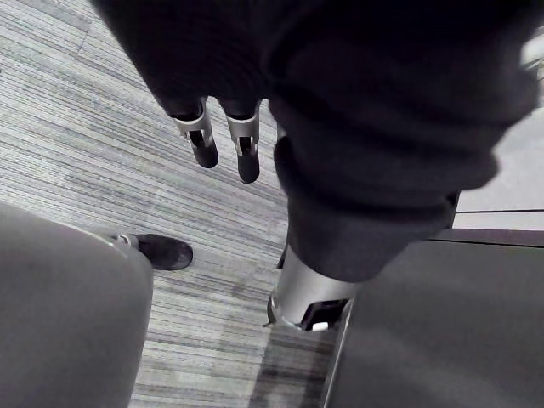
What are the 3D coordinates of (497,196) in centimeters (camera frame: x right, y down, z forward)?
(59.9, -4.2, 70.1)

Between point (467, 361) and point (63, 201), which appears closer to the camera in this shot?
point (467, 361)

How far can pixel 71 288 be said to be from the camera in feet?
0.42

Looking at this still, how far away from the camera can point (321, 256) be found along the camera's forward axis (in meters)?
0.07

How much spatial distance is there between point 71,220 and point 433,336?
607 mm

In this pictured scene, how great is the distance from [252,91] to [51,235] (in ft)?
0.44

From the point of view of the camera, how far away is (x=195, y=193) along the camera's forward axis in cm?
55.5

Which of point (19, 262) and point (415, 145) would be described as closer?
point (415, 145)

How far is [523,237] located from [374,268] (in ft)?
0.88

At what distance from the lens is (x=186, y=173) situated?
1.794 feet

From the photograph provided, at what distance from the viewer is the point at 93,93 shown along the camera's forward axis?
0.48 m

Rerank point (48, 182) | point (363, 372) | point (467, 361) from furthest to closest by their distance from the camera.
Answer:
point (48, 182) → point (363, 372) → point (467, 361)

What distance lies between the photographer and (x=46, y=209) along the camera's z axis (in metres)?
0.47

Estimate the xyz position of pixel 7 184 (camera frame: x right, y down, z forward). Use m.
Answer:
(-0.474, -0.049, 0.442)

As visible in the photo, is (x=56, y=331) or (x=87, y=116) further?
(x=87, y=116)

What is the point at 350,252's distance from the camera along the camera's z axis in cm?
6.9

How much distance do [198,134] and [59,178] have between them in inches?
18.09

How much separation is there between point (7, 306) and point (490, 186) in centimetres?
95.2

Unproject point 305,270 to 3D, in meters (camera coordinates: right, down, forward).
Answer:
(0.008, 0.018, 0.080)

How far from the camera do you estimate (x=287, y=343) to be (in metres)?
0.65

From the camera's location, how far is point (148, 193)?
0.52m

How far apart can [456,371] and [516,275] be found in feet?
0.37

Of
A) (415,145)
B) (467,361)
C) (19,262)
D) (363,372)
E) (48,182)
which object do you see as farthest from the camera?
(48,182)
